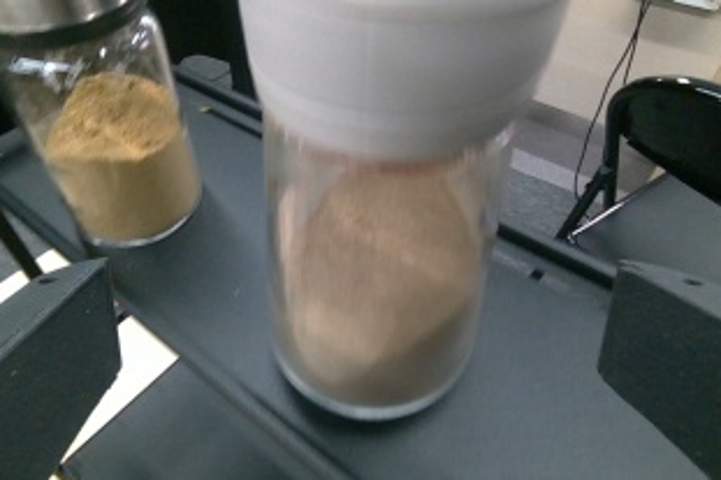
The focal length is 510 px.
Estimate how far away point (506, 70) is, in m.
0.095
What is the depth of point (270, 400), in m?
0.165
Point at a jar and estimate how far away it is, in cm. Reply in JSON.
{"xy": [61, 19], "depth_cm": 15.7}
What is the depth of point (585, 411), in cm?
16.2
